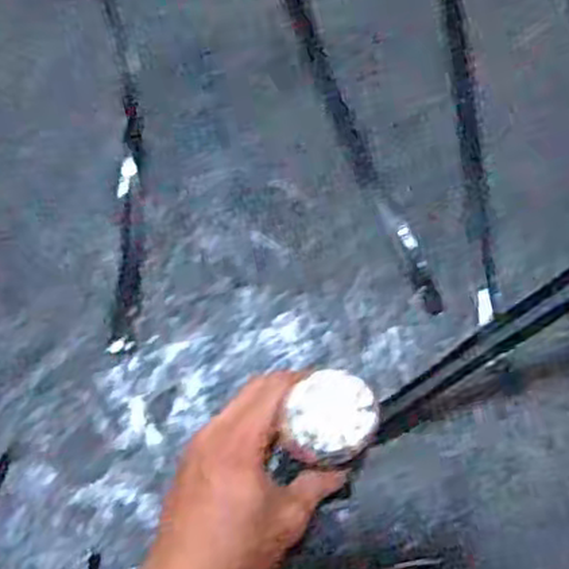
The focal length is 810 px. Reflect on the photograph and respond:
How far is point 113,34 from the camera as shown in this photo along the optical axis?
2.082ft

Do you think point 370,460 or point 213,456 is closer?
point 213,456

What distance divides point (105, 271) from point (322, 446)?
0.256m

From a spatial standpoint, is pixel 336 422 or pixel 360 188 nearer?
pixel 336 422

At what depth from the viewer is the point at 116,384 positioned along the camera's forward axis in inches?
22.85

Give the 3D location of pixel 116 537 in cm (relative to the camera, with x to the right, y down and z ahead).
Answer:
(-11.5, 17.3, 55.2)

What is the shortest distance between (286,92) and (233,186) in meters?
0.089

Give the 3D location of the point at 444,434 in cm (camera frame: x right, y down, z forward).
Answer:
(11.7, 11.0, 58.6)

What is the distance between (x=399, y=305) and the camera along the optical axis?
0.603 m

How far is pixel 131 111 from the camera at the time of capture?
63.0cm

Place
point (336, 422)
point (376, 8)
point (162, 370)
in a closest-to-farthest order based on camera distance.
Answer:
1. point (336, 422)
2. point (162, 370)
3. point (376, 8)

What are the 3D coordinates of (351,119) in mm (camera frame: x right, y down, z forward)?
(53, -130, 636)

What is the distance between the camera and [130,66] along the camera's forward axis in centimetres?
63.3

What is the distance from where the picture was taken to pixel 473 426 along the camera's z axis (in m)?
0.585

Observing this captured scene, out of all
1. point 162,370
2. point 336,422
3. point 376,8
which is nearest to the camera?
point 336,422

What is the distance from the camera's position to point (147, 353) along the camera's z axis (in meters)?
0.584

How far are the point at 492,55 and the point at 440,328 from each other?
0.735 feet

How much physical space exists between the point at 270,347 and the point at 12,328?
19.0cm

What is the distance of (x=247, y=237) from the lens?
61.3 cm

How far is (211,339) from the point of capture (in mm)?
587

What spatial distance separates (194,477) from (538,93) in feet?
1.339

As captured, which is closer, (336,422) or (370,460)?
(336,422)

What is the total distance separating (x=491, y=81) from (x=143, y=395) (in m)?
0.362
